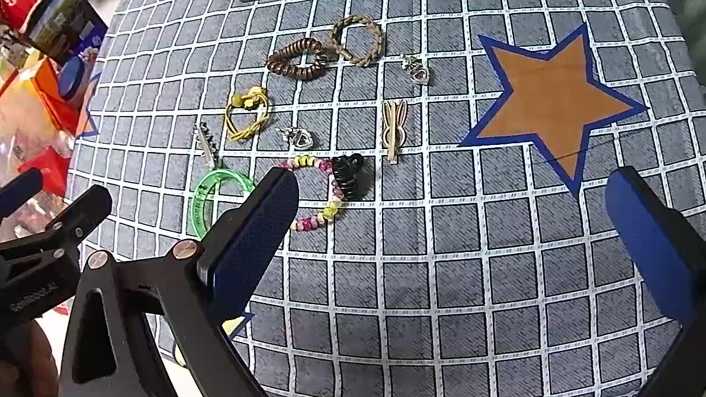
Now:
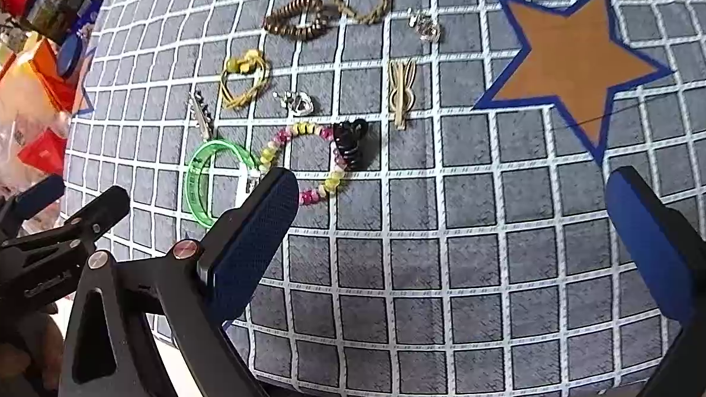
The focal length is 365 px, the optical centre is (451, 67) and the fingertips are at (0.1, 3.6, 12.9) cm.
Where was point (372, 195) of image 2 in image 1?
[367, 223]
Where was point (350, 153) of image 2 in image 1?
[346, 185]
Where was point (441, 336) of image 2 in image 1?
[430, 352]
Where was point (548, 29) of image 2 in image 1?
[529, 72]
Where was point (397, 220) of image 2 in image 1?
[390, 246]
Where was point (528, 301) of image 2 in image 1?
[510, 320]
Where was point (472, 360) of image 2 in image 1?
[459, 374]
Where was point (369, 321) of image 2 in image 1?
[363, 338]
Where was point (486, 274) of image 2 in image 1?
[471, 295]
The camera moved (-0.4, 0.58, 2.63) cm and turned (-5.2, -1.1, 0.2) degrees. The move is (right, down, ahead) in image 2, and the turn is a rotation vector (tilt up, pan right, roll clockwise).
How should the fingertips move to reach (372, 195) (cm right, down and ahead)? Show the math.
Same point in image 1: (367, 223)
Lens distortion: too large to triangulate
Estimated depth ≈ 23.7 cm
Right of the camera ≈ -5.4 cm
Down from the camera ≈ 8.8 cm
From the fingertips = (right, down, depth) - fingertips = (-5.4, 8.8, 23.7) - (0.1, 3.6, 12.9) = (-5.5, 5.2, 10.8) cm
Between the fingers? no
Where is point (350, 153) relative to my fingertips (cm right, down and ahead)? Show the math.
Same point in image 1: (346, 185)
Lens distortion: small
Corrected for the turn = (346, 185) rotated by (5.2, 1.1, -0.2) degrees = (356, 149)
Parallax in x = 356 - 350 = 6 px, too small to triangulate
Estimated depth ≈ 24.3 cm
Right of the camera ≈ -7.1 cm
Down from the camera ≈ 6.0 cm
From the fingertips = (right, down, depth) - fingertips = (-7.1, 6.0, 24.3) - (0.1, 3.6, 12.9) = (-7.2, 2.4, 11.4) cm
Between the fingers? no
